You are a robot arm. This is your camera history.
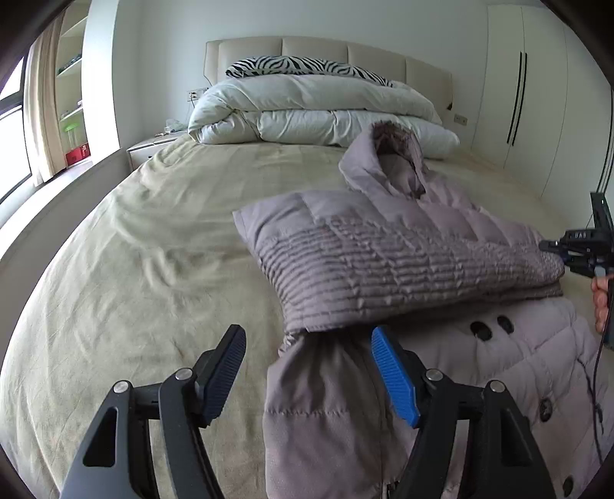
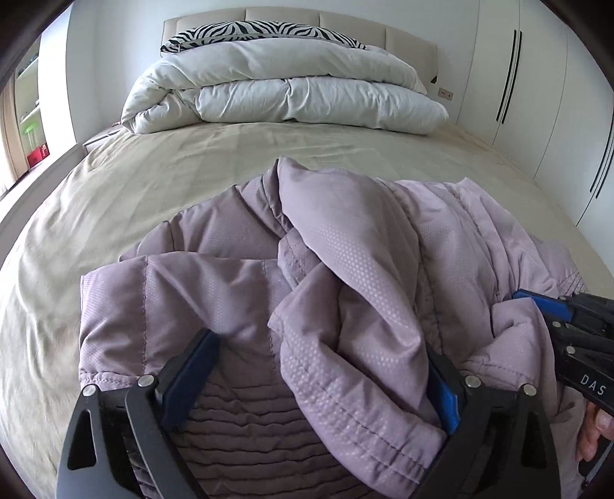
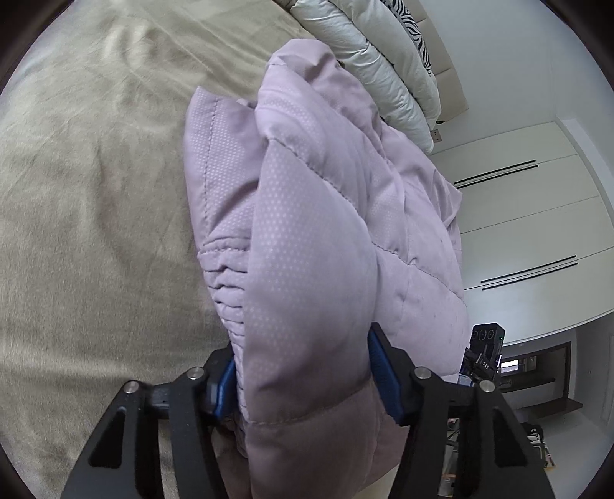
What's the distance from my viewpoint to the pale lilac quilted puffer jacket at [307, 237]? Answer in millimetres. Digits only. 90
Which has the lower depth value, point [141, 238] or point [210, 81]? point [141, 238]
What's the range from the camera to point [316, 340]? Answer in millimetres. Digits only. 87
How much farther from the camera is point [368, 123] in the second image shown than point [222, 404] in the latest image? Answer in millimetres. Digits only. 499
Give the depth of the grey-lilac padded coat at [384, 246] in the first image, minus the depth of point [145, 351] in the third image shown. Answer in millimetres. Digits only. 96
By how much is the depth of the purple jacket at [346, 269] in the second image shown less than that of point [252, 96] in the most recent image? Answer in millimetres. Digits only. 77
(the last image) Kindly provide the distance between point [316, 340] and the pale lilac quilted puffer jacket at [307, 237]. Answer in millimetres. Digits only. 40
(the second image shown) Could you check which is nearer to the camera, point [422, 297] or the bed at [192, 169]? point [422, 297]
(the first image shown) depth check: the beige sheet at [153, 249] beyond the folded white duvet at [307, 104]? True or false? False
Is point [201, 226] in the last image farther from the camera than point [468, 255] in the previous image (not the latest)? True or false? False
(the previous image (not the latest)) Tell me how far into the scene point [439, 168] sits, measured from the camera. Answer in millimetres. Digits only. 421
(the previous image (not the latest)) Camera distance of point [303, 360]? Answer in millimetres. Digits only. 79
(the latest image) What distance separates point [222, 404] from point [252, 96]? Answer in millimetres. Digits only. 227
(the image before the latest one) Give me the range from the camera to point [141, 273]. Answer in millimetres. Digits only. 117
